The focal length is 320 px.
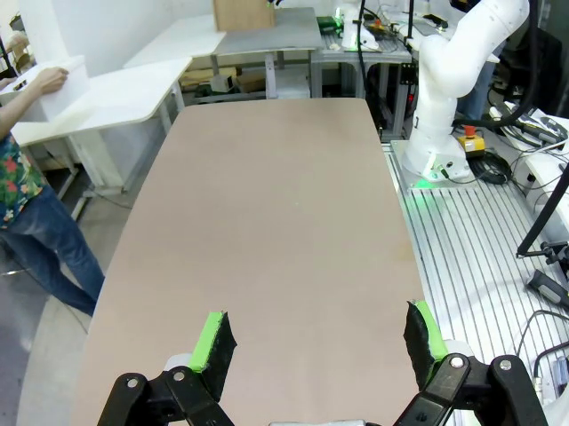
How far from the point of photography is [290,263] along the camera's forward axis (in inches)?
22.73

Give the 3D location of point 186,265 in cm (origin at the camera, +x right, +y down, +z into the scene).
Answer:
(-19.2, 8.8, 58.5)

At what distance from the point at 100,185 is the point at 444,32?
114.40 inches

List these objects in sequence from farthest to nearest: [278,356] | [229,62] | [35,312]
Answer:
[229,62], [35,312], [278,356]

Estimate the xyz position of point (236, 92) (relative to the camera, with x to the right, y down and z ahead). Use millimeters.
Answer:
(-401, -982, 2346)

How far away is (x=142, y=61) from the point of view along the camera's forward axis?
179.2 centimetres

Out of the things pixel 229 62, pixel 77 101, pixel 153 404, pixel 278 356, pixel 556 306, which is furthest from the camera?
pixel 229 62

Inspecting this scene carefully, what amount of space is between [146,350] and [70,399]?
4.211 feet

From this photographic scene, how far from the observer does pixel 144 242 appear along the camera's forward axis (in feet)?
2.06

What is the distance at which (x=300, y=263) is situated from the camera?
57.6 centimetres

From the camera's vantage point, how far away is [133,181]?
226.4cm

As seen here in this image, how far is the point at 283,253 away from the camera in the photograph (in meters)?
0.59

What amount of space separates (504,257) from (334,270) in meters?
0.50

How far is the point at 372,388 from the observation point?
417 millimetres

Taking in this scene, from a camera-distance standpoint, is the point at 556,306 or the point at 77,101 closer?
the point at 556,306

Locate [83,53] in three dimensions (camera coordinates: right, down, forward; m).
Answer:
(-1.280, -1.038, 1.534)

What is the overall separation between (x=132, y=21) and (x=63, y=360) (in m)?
2.44

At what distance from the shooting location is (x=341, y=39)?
1.92m

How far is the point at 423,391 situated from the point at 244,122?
912 mm

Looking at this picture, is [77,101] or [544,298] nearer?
[544,298]

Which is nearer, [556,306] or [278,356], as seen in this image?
[278,356]

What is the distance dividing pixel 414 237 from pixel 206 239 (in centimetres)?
50.2

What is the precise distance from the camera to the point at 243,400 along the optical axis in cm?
41.7
